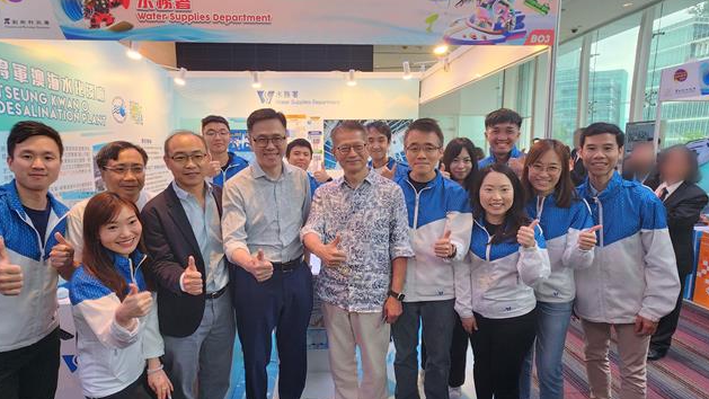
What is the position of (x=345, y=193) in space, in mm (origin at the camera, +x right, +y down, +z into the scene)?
(-48, -28, 1947)

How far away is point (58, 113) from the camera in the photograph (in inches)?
121

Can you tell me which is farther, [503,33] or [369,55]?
[369,55]

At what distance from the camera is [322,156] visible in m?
5.90

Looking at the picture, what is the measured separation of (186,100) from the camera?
5527 mm

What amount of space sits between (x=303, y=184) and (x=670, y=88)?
4.94 meters

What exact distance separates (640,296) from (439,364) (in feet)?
3.28

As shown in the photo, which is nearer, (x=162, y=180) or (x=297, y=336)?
(x=297, y=336)

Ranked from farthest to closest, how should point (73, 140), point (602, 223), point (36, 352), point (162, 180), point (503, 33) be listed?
point (162, 180), point (73, 140), point (503, 33), point (602, 223), point (36, 352)

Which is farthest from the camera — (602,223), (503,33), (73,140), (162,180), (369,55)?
(369,55)

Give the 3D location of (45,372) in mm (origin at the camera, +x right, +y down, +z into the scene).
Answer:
(-1298, 727, 1606)

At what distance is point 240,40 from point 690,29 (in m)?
7.85

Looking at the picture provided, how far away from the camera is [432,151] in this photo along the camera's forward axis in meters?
2.00

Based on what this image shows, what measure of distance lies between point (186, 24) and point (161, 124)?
308 cm

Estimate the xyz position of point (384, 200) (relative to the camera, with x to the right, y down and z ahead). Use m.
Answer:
(0.14, 0.00, 1.94)

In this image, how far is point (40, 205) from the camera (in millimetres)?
1538

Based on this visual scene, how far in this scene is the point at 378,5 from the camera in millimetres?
2475

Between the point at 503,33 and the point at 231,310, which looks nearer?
the point at 231,310

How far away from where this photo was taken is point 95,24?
7.53 feet

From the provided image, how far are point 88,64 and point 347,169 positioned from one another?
2.99 meters

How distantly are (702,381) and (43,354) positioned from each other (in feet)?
13.1

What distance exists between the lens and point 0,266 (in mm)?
1271

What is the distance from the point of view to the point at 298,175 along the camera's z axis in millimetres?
2062
